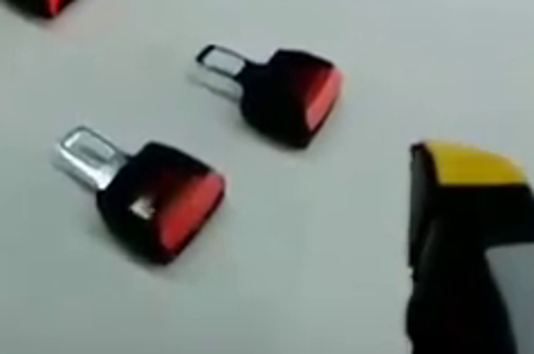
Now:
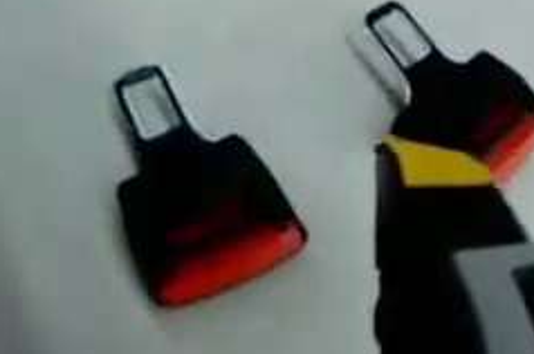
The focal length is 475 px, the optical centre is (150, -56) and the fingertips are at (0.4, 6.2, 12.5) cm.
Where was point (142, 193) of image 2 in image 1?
[112, 188]
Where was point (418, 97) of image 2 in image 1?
[246, 85]
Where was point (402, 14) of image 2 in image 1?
[219, 50]
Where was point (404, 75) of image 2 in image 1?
[235, 81]
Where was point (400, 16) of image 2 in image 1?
[218, 51]
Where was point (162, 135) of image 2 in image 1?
[104, 159]
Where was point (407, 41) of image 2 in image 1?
[228, 63]
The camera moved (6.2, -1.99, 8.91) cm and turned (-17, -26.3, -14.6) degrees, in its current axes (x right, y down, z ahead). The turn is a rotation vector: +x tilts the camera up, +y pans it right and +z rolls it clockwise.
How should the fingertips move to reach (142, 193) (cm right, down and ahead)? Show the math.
Match in image 1: (112, 188)
Lens distortion: too large to triangulate
Depth ≈ 13.3 cm
Right of the camera ≈ -0.2 cm
Down from the camera ≈ 7.7 cm
Offset = (right, down, depth) − fingertips = (-0.2, 7.7, 13.3) − (0.4, 6.2, 12.5) = (-0.6, 1.5, 0.8) cm
Between the fingers? maybe
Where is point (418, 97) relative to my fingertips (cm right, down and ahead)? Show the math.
Match in image 1: (246, 85)
Lens distortion: too large to triangulate
Depth ≈ 14.1 cm
Right of the camera ≈ 9.4 cm
Down from the camera ≈ 5.4 cm
Offset = (right, down, depth) − fingertips = (9.4, 5.4, 14.1) − (0.4, 6.2, 12.5) = (9.0, -0.8, 1.6) cm
Between the fingers? no
